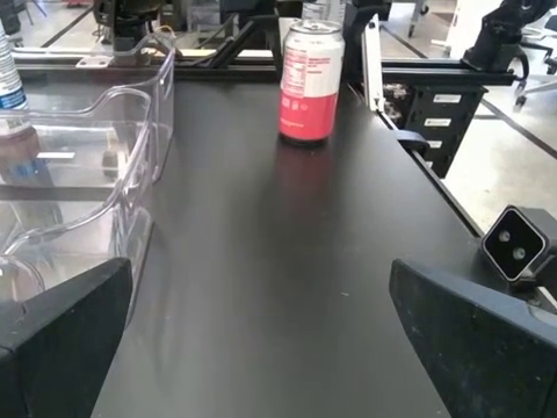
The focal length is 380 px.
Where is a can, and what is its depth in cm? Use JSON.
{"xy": [315, 42], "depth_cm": 38.8}
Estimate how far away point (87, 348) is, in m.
0.079
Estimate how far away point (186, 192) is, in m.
0.379
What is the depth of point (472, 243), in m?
0.322
